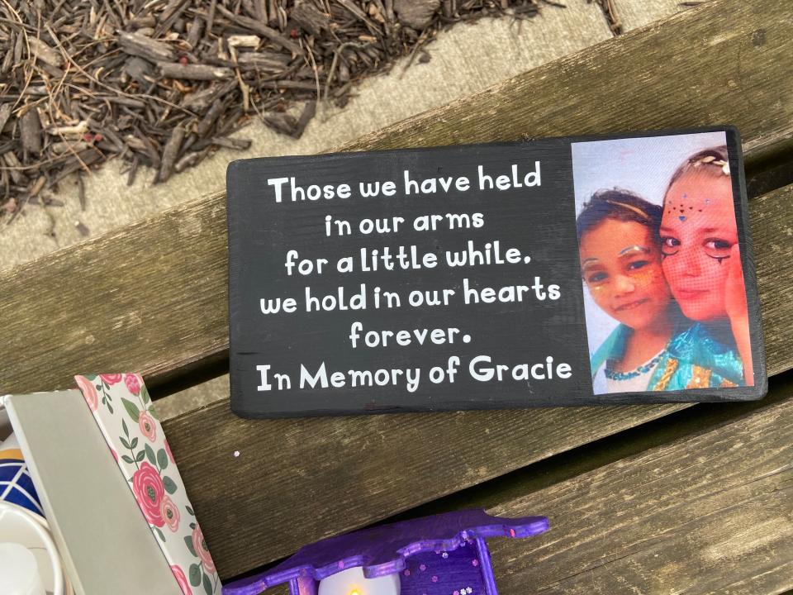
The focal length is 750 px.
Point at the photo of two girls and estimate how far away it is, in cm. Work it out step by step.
Pixel: (662, 265)
Edge pixels: (644, 139), (676, 389)
Apparent size = √((676 - 644)² + (389 - 139)²) = 252 px
True size ≈ 13.3 cm
Distance = focal length · true size / apparent size = 750 · 13.3 / 252 = 39.6 cm
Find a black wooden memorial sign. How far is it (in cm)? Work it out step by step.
Pixel: (491, 277)
Edge pixels: (231, 289), (752, 264)
Apparent size = √((752 - 231)² + (289 - 264)²) = 522 px
True size ≈ 27.5 cm
Distance = focal length · true size / apparent size = 750 · 27.5 / 522 = 39.5 cm
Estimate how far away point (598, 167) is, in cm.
39.8
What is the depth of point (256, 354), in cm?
39.6
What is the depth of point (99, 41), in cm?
51.8
